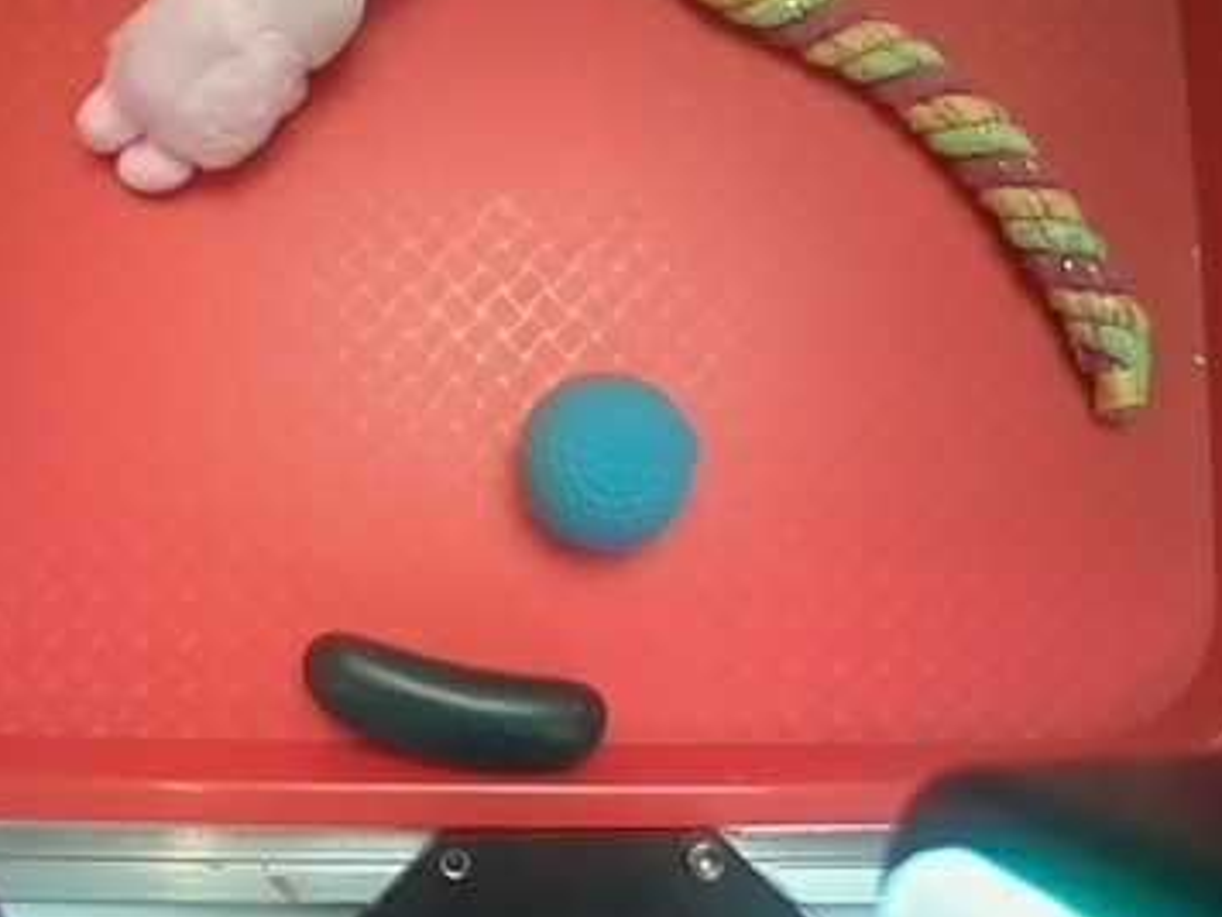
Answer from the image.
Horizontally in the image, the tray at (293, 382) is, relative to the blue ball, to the left.
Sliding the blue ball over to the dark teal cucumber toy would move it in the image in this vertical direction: down.
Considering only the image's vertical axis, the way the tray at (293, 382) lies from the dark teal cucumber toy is up.
